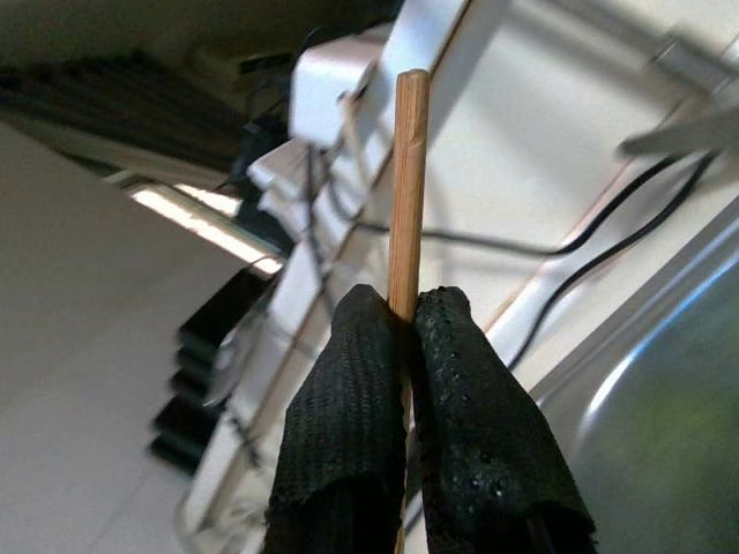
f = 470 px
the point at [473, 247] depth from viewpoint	15.8 in
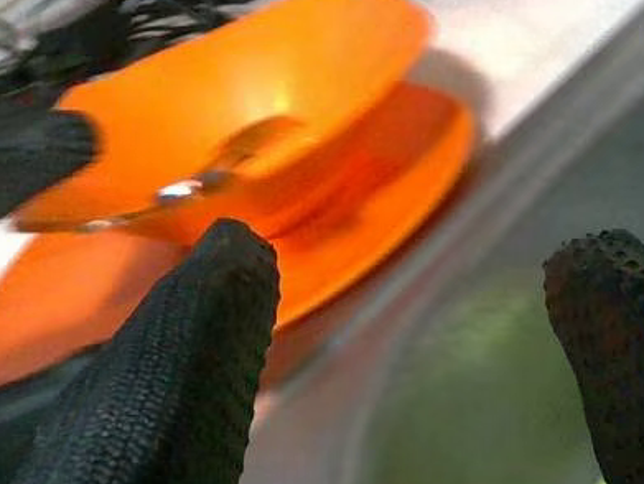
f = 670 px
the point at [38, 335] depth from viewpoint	11.0 in
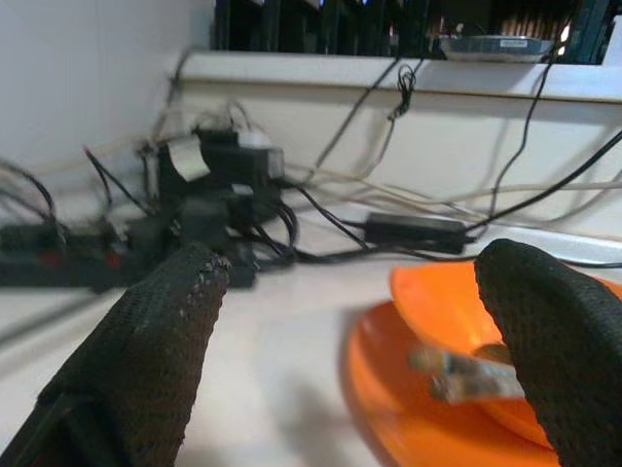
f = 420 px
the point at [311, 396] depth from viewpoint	10.0 in
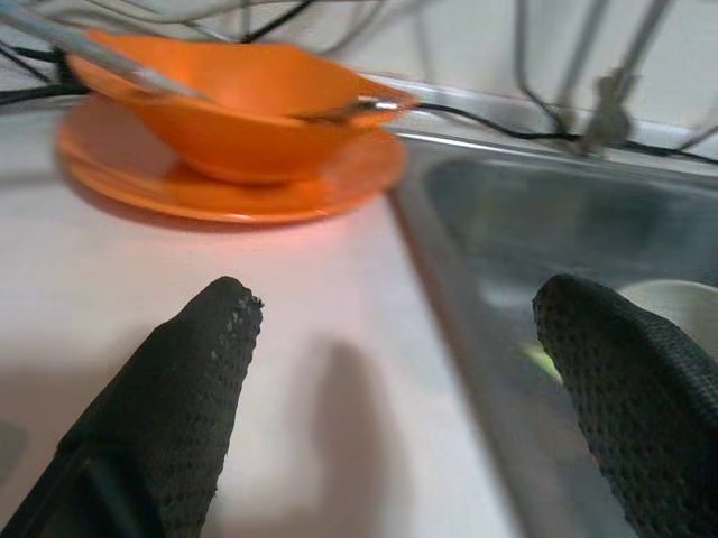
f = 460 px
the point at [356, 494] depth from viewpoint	5.2 in
